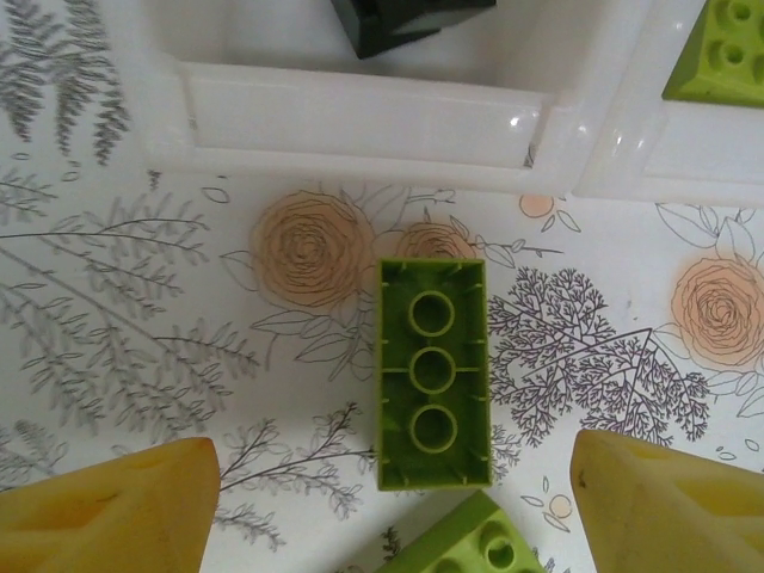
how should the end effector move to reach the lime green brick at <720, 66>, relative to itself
Right 4.2in, up 2.8in and forward 3.8in.
